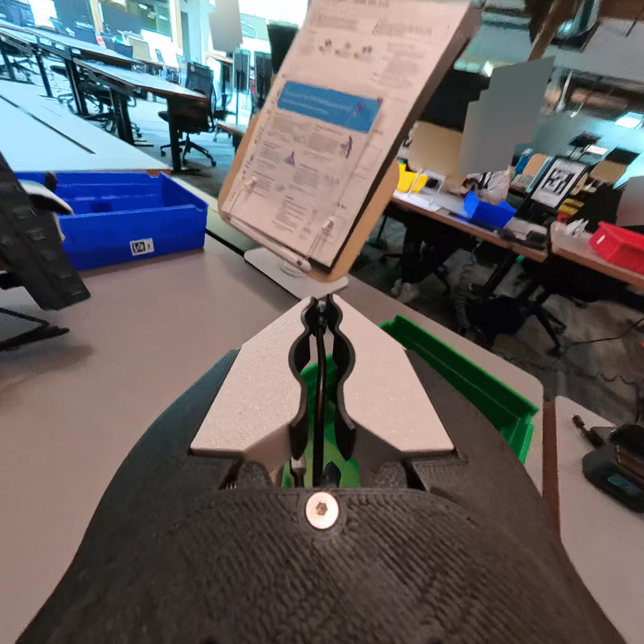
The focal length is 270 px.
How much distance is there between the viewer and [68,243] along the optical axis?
44.1 cm

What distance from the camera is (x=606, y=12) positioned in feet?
13.76

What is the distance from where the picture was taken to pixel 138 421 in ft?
1.03

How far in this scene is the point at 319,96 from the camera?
0.47 metres

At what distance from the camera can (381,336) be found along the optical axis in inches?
3.99

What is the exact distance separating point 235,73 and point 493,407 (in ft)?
11.42

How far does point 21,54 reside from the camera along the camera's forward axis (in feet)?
12.82

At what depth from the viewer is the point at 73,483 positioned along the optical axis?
0.26 m

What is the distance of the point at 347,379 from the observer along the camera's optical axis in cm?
8.2

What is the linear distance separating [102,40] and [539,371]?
6885 mm

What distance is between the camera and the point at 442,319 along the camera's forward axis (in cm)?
201.7

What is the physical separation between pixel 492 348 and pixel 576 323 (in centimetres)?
131.2

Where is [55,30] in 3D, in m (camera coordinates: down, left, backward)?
(-4.493, 4.106, -4.163)

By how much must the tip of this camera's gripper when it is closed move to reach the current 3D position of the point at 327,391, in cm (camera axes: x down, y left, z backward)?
(11.3, -0.8, -22.9)

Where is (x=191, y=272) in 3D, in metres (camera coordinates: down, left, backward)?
(-0.102, 0.268, -0.557)

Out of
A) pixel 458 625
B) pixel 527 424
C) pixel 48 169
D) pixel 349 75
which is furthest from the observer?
pixel 48 169

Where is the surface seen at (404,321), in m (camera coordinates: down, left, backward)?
(0.000, -0.126, -0.417)

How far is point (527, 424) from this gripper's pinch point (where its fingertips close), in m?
0.32

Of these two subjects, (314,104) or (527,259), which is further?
(527,259)

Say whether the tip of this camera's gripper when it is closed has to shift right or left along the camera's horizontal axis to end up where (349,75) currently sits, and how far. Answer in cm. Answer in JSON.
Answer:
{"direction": "right", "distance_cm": 4.6}

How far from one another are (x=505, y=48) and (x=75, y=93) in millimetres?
6808

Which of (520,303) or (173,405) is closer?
(173,405)

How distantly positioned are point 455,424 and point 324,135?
53.3 centimetres

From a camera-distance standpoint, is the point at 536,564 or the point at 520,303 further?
the point at 520,303

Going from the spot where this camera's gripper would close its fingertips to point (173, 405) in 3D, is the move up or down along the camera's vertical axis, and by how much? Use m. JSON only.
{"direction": "down", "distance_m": 0.037}

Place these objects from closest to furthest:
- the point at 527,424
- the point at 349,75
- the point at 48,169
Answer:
the point at 527,424 → the point at 349,75 → the point at 48,169

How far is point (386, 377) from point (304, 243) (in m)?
0.43
